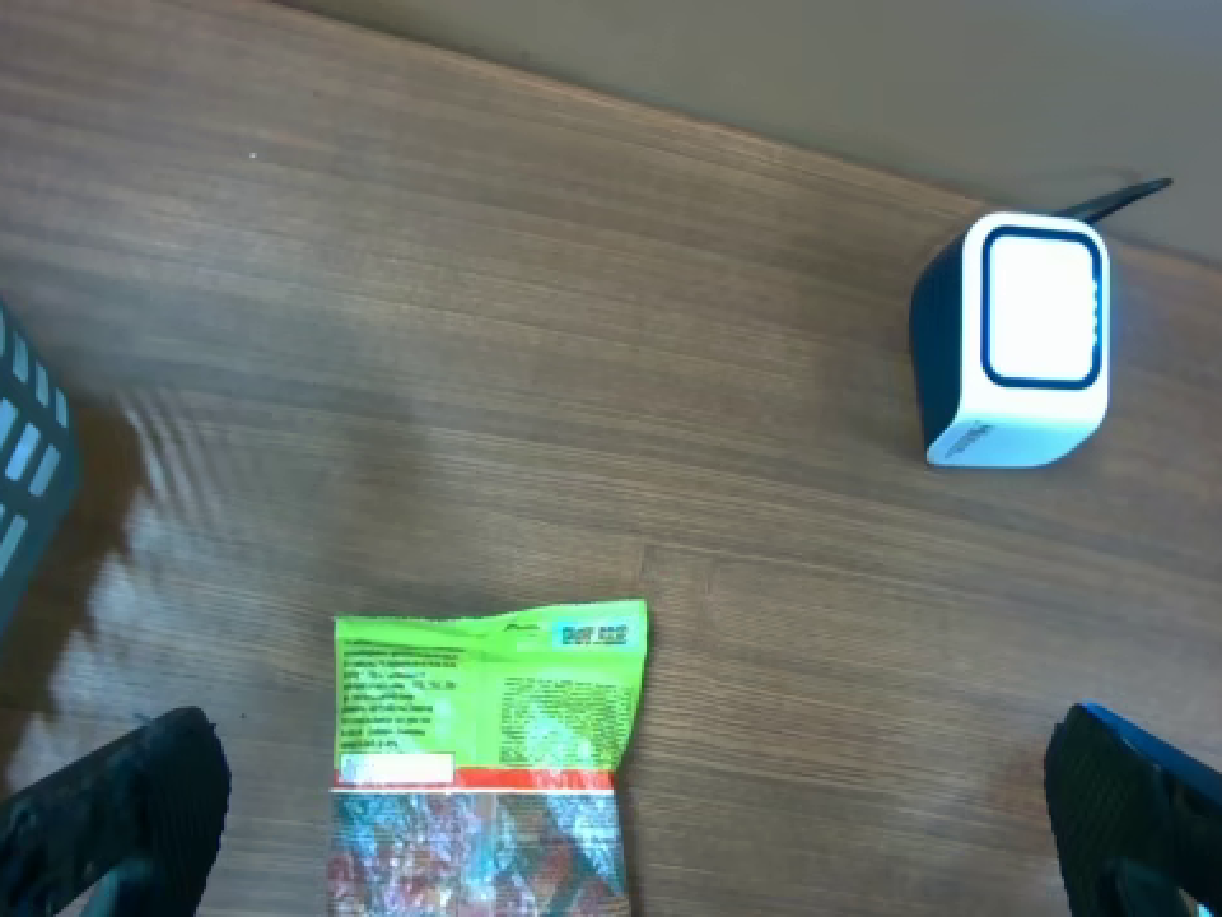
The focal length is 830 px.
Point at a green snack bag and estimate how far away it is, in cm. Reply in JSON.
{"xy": [490, 701], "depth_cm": 36.2}
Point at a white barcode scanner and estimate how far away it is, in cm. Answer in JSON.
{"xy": [1009, 301], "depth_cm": 42.8}
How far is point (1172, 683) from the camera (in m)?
0.457
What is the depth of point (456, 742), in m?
0.354
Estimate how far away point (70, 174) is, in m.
0.438
